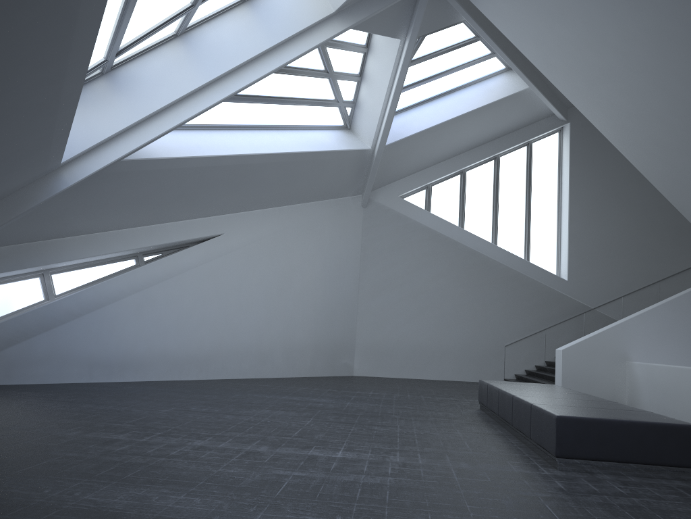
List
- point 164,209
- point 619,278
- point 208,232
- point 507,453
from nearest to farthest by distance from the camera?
point 507,453 < point 164,209 < point 208,232 < point 619,278

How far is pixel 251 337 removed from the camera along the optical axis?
15.8 meters

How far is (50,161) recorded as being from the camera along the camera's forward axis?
32.3 feet

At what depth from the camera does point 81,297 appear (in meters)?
12.2

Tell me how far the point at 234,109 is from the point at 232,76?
2.61 meters

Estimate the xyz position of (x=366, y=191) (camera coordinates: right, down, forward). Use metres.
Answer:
(0.67, -2.21, 19.52)

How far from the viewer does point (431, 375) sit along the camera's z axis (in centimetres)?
1996

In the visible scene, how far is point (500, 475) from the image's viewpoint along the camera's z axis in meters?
5.88

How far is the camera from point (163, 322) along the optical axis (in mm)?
13632

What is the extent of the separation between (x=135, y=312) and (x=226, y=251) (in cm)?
300

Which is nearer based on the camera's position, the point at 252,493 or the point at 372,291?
the point at 252,493

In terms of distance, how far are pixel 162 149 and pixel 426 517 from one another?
10418 mm

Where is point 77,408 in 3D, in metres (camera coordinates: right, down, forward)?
(-3.83, 2.12, 8.54)

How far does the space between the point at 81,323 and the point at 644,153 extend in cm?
1301

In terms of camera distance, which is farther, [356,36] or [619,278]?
[619,278]

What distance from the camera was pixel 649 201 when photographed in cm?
2235

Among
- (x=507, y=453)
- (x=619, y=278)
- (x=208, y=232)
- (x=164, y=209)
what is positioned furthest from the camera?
(x=619, y=278)

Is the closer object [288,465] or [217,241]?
[288,465]

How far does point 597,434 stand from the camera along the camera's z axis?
20.6ft

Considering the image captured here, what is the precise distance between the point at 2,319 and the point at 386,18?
10602 mm

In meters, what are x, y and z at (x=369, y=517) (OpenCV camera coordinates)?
(0.17, 1.82, 4.23)

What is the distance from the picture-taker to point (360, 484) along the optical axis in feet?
17.0

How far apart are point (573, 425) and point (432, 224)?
14.6 metres
